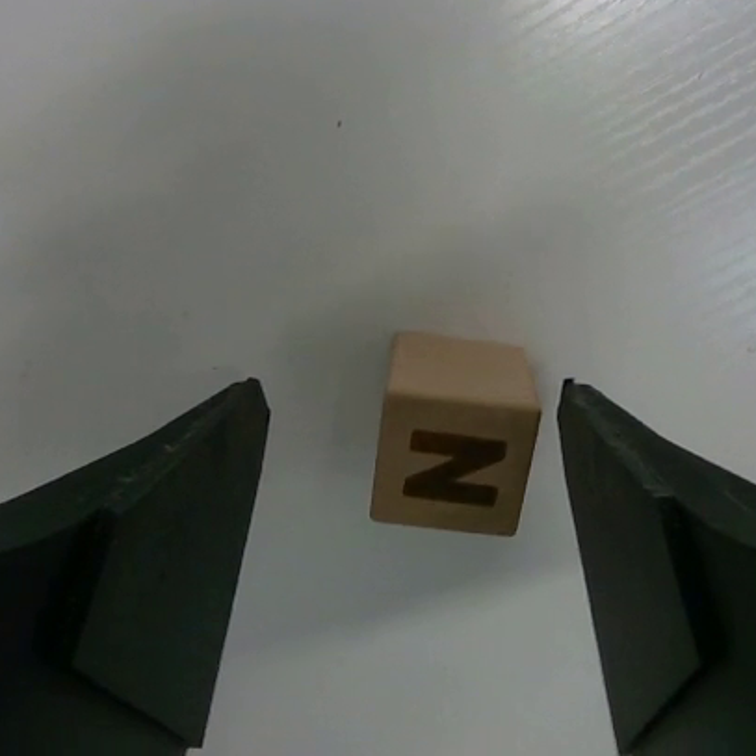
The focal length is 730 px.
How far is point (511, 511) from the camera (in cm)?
14.5
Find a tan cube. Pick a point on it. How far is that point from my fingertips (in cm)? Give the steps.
Where the fingertips would meet: at (408, 401), depth ~ 14.9 cm
Tan cube: at (461, 413), depth ~ 13.8 cm
Forward = object depth - fingertip depth = 13.8 - 14.9 = -1.1 cm
Right of the fingertips ~ 1.0 cm
Down from the fingertips ~ 0.1 cm
Distance = sqrt(forward**2 + right**2 + down**2) = sqrt((-1.1)**2 + 1.0**2 + 0.1**2) = 1.5 cm
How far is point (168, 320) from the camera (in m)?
0.162
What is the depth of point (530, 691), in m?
0.199
